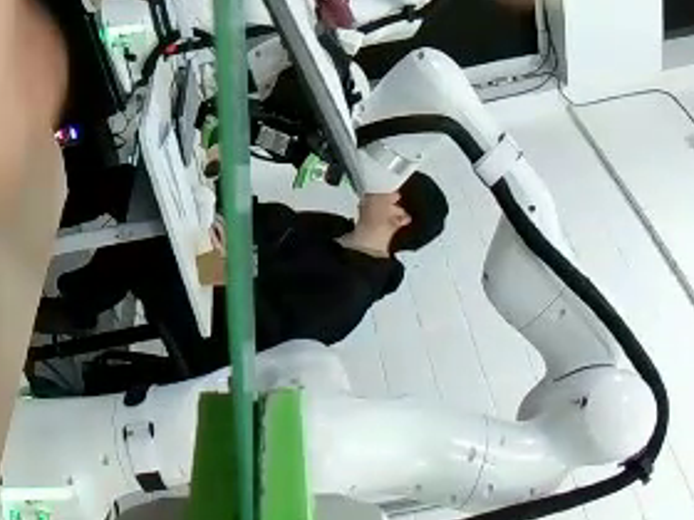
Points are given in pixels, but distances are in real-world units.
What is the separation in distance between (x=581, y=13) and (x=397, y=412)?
442.7 centimetres

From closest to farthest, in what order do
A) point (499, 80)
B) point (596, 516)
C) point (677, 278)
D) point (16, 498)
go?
point (16, 498) < point (596, 516) < point (677, 278) < point (499, 80)

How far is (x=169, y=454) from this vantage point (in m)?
0.92

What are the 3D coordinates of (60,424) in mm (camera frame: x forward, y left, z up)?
(930, 307, -182)

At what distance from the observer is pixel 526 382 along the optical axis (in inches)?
146.24

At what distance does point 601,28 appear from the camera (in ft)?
16.14

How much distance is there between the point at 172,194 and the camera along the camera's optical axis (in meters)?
2.05

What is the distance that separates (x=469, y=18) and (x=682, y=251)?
77.14 inches

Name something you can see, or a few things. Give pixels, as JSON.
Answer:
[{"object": "PCB", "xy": [229, 191]}]

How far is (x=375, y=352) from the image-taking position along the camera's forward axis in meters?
4.03

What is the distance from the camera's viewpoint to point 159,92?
2143mm

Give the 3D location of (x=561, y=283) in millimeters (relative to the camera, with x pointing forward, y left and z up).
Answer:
(967, -235, -27)

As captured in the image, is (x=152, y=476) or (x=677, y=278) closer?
(x=152, y=476)

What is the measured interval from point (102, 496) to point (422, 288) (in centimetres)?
341.9

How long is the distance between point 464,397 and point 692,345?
0.98m

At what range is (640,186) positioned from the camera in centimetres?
441.2

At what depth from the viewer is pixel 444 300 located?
4.18 meters

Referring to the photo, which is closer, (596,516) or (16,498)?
(16,498)
